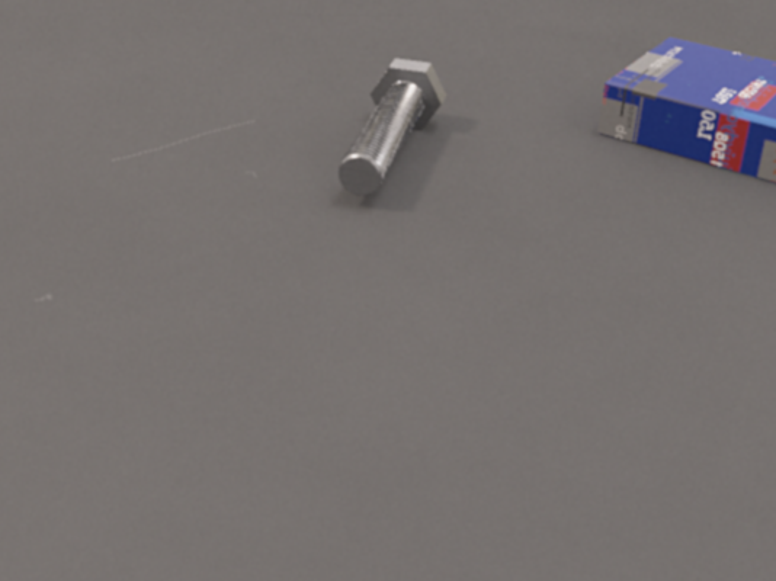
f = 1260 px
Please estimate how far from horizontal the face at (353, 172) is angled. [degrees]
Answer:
90
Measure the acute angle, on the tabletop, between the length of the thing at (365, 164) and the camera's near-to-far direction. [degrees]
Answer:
11
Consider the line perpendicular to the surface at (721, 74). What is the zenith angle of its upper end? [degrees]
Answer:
0
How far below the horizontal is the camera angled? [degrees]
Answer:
31
